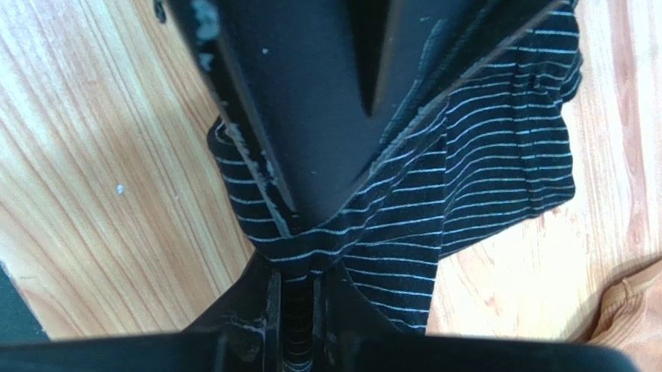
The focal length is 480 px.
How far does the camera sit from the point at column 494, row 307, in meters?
0.224 m
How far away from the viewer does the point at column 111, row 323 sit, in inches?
5.8 in
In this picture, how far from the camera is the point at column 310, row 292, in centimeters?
11.0 cm
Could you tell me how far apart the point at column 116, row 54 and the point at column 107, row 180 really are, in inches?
1.5 in
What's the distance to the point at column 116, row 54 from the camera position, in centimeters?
13.6 cm
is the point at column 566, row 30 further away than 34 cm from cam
No
